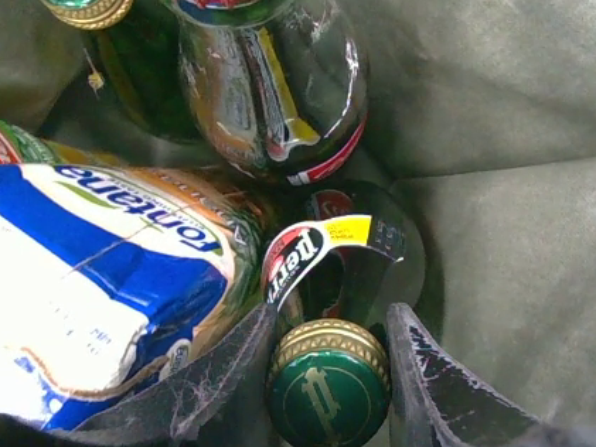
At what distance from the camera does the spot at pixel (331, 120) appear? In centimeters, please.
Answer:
It's roughly 17.4 centimeters from the lens.
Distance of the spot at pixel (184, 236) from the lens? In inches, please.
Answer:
It's 6.1 inches away.
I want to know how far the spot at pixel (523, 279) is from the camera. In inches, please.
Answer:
6.5 inches or so.
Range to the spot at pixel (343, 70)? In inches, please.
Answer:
Its depth is about 6.6 inches.
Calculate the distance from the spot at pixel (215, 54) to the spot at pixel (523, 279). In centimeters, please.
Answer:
Just about 11.2 centimeters.
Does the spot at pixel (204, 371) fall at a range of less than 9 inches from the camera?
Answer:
yes
